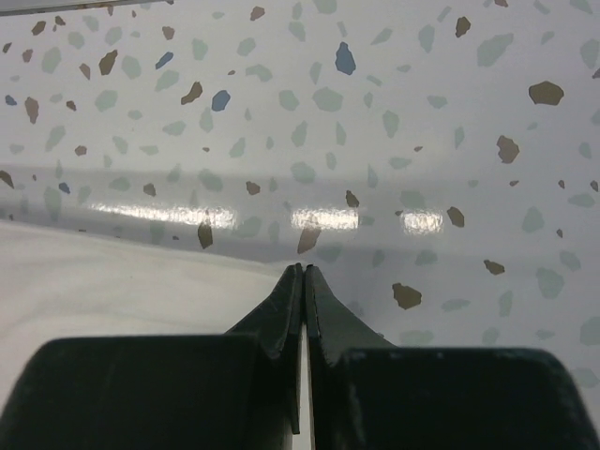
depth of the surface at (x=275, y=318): 9.1 centimetres
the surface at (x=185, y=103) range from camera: 26.2 centimetres
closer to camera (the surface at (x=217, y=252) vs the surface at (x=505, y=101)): the surface at (x=505, y=101)
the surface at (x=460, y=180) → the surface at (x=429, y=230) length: 3.6 centimetres
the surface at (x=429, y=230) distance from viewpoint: 23.2 centimetres
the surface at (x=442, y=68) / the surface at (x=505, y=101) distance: 4.4 centimetres
